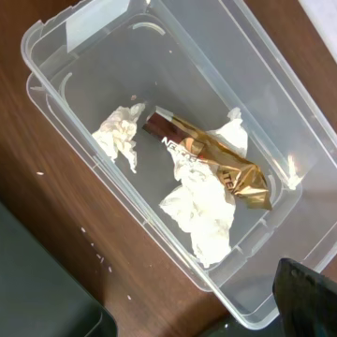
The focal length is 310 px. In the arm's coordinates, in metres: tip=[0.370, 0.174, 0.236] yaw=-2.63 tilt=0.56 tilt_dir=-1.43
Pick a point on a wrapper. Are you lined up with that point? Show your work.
Wrapper: pixel (222, 168)
Going straight down, the gripper lands at: (78, 212)
Error right in the image ≈ 0.151 m
Error up in the image ≈ 0.049 m
Image right, in the arm's axes = (cos(yaw), sin(yaw)) = (cos(-2.63), sin(-2.63)) = (-0.872, -0.490)
Image up, in the arm's axes = (-sin(yaw), cos(yaw)) = (0.490, -0.872)
Move = error right * image right + error up * image up = 0.151 * (-0.872, -0.490) + 0.049 * (0.490, -0.872) = (-0.108, -0.117) m
Goal = tip + move = (0.370, 0.174) + (-0.108, -0.117) = (0.262, 0.057) m
Distance to move = sqrt((-0.108)^2 + (-0.117)^2) = 0.159 m
Lined up (within 0.02 m)? 0.159 >= 0.02, so no
